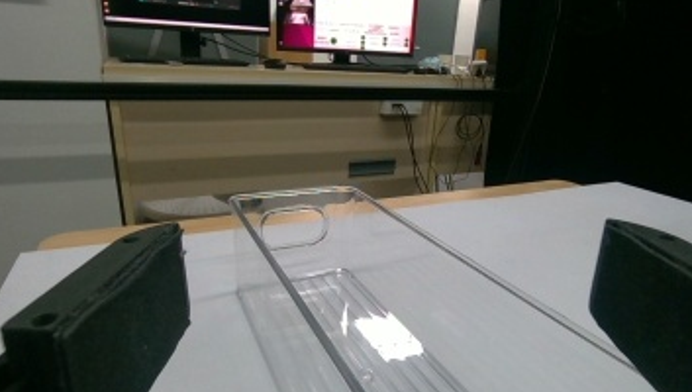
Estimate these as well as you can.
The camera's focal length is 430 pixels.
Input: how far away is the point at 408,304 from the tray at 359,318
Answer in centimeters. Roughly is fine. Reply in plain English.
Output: I get 4 centimetres.
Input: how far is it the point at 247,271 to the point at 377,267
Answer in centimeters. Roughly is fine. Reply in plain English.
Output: My estimate is 9 centimetres.
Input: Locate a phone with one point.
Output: I don't see a phone.
